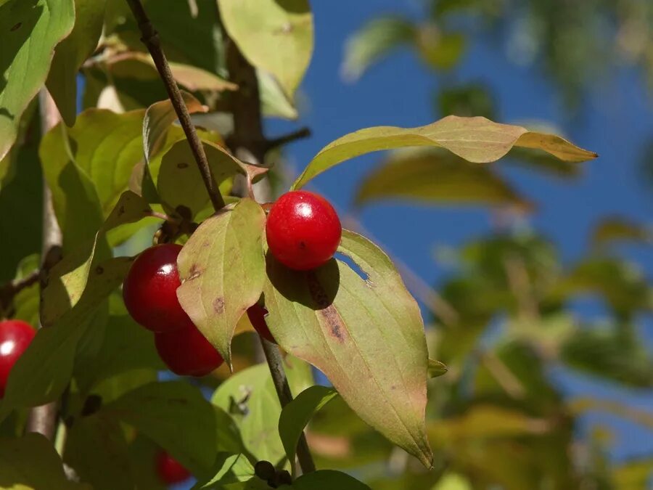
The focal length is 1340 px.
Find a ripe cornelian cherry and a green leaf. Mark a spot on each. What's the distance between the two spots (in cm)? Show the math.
Ripe cornelian cherry: pixel (155, 289), depth: about 23.8 cm
Green leaf: pixel (448, 137), depth: about 23.9 cm
Gap across the image: about 5.9 cm
Depth gap = 23.9 - 23.8 = 0.1 cm
Distance = sqrt(gap across the image^2 + depth gap^2) = sqrt(5.9^2 + 0.1^2) = 5.9 cm
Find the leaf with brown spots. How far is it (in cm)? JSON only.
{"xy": [357, 337], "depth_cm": 22.7}
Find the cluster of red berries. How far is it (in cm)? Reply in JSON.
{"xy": [159, 280], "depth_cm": 23.9}
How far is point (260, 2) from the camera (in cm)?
31.2
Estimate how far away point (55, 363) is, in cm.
26.0
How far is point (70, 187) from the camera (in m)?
0.290
